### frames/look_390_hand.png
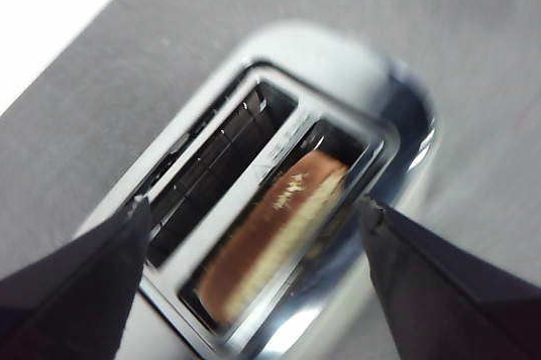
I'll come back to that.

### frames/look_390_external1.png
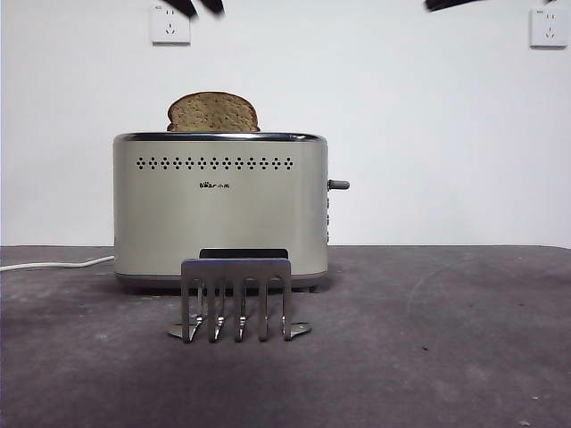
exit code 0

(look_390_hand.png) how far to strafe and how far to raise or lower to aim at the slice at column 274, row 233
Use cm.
Right by 0.9 centimetres / down by 6.7 centimetres.
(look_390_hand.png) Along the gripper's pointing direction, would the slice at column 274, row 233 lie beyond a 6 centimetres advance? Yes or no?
Yes.
